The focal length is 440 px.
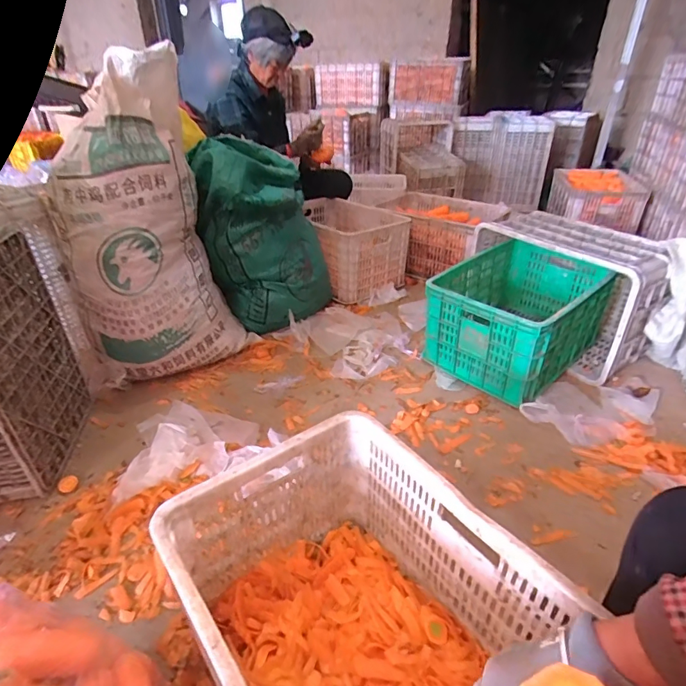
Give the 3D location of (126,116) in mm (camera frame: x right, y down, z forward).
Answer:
(-509, -533, 1029)

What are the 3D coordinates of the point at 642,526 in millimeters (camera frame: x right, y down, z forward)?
(288, 176, 420)

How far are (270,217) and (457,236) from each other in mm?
781

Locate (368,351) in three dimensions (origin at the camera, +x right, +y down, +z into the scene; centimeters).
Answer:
(7.9, 2.5, 136.1)

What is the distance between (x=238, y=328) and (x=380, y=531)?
32.05 inches

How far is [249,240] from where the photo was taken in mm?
1304

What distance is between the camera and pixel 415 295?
174.0cm

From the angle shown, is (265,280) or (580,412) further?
(265,280)

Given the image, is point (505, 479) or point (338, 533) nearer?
point (338, 533)

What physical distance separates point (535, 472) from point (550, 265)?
2.488 feet

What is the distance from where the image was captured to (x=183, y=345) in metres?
1.205

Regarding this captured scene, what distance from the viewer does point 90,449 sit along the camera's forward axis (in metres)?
1.051

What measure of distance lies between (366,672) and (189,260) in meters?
1.024

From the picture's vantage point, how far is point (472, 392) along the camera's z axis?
1199mm

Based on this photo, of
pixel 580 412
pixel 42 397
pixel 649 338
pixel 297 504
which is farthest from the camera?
pixel 649 338

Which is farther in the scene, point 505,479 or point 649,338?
point 649,338

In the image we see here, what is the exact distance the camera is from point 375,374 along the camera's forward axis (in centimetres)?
127.5

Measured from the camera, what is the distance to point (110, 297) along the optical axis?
1080 millimetres

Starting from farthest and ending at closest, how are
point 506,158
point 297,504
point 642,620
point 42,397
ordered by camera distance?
1. point 506,158
2. point 42,397
3. point 297,504
4. point 642,620

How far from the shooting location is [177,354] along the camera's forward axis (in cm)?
120.3

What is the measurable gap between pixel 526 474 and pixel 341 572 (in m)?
0.473

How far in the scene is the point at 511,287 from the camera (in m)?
1.513

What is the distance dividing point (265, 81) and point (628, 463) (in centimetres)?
175.6
